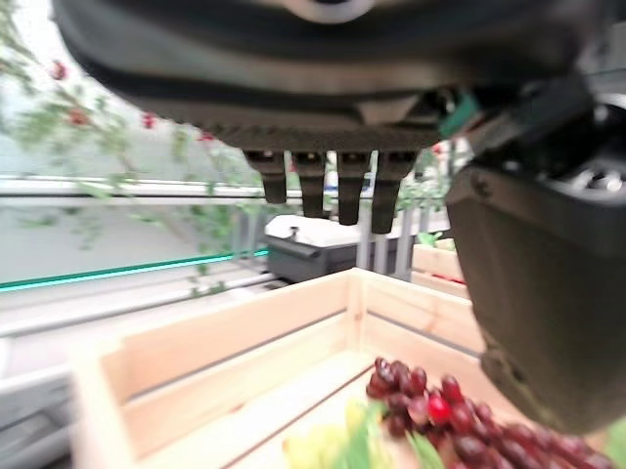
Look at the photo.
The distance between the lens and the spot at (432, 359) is 39 centimetres.
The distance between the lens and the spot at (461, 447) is 24 centimetres.
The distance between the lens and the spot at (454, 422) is 26 centimetres.
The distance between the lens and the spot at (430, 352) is 39 centimetres.
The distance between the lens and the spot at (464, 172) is 7 centimetres.
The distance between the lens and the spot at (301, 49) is 5 centimetres.
